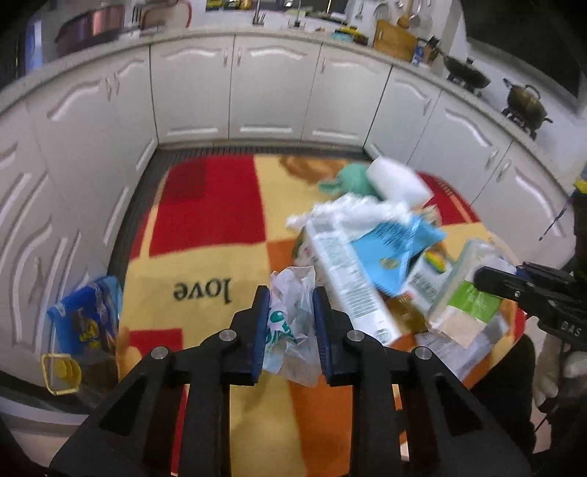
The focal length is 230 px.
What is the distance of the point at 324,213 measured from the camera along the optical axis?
0.214 m

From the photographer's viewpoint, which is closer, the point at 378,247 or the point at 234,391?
the point at 234,391

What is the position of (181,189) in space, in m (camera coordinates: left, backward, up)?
(0.141, -0.265, 0.065)

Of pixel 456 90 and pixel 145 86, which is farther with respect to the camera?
pixel 145 86

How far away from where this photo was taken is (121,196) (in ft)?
2.396

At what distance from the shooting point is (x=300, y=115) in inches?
47.93

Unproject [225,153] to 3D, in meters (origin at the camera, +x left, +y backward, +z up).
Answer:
(0.383, -1.231, 0.512)

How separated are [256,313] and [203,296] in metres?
0.111

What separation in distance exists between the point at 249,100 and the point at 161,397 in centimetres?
133.9

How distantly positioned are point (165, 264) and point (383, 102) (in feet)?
4.836

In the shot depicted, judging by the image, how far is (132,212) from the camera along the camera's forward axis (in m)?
0.823

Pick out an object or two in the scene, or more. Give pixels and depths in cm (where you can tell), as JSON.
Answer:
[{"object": "crumpled clear plastic bag", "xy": [293, 323]}, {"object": "green cloth", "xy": [349, 180], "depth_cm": 25.5}, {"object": "blue bag", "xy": [87, 315]}]

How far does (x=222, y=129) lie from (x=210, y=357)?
4.525 feet

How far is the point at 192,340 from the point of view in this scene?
160 mm

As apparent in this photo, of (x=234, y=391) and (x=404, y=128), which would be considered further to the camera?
(x=404, y=128)

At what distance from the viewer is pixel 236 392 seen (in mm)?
140

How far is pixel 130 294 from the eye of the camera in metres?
0.171

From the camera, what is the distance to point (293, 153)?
1326 mm
